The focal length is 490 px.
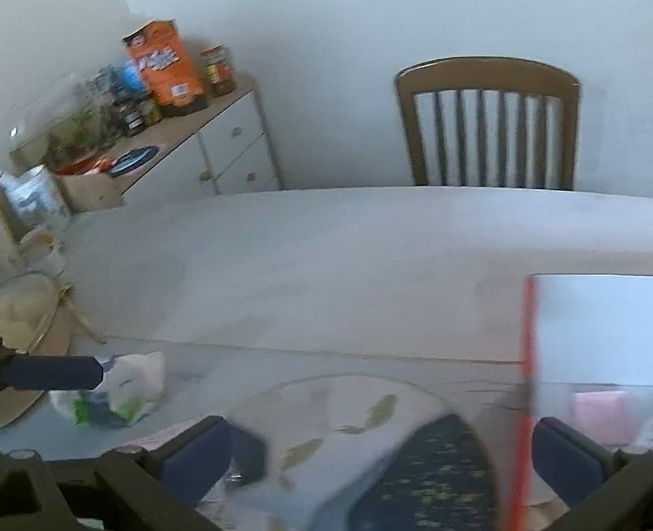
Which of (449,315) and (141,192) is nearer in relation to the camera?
(449,315)

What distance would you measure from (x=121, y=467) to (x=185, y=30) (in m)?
1.463

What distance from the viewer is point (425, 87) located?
1155 mm

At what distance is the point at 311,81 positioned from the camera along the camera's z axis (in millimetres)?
1286

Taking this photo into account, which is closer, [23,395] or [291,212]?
[23,395]

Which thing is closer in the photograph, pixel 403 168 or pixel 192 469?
pixel 192 469

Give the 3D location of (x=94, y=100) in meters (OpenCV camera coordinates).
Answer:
(-0.601, -0.429, 1.120)

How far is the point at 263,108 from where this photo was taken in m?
1.379

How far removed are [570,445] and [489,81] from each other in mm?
1144

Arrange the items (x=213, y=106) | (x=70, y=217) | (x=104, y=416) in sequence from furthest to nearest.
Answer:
(x=213, y=106) → (x=70, y=217) → (x=104, y=416)

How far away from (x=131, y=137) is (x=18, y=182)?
1.382ft

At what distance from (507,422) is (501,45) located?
3.342 feet

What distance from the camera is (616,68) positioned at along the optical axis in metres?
0.985

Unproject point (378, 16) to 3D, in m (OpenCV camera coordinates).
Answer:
(0.113, -0.624, 1.120)

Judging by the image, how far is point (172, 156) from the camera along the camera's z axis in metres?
1.022

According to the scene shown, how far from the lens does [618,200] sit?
54.2 cm

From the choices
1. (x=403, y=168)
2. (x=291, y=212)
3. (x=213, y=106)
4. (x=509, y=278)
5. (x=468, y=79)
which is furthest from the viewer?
(x=403, y=168)

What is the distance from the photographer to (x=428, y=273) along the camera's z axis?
50.7cm

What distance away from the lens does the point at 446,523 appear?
11.36 inches

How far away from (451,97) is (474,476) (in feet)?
3.541

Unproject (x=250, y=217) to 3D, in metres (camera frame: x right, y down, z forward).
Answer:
(-0.109, -0.069, 0.700)

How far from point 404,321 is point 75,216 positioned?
0.763m

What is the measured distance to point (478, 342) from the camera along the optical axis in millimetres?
414
